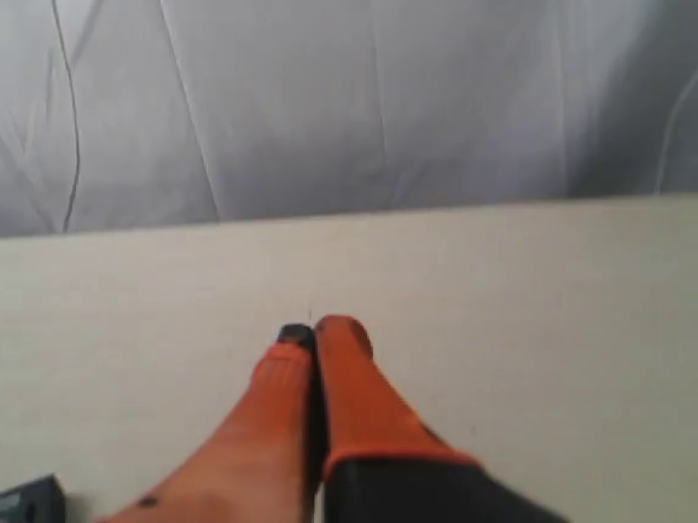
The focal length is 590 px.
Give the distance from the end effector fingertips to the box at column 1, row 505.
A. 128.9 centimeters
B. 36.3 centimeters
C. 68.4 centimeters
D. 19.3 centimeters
B.

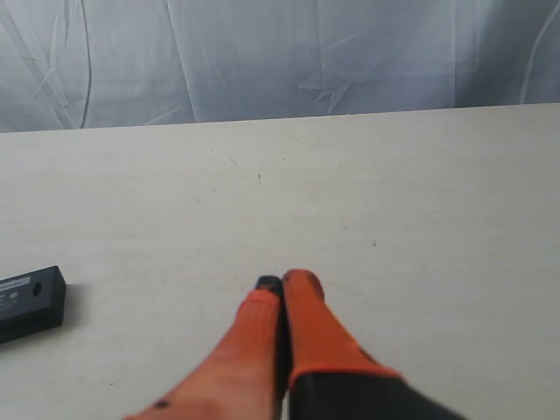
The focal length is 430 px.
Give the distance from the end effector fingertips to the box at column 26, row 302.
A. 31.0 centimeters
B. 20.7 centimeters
A.

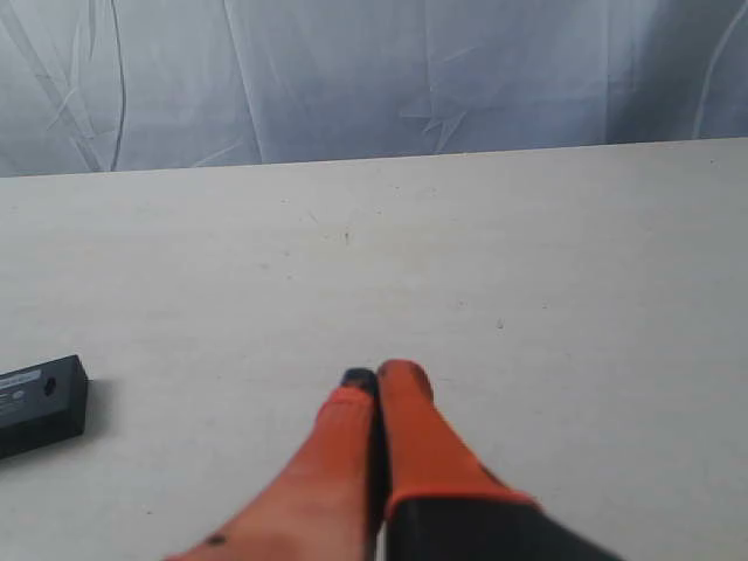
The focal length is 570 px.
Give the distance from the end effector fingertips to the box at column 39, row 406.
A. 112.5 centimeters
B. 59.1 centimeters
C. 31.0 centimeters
C.

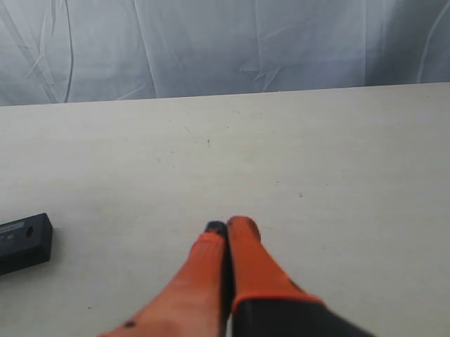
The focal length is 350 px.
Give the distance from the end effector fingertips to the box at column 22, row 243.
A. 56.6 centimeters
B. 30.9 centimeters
B.

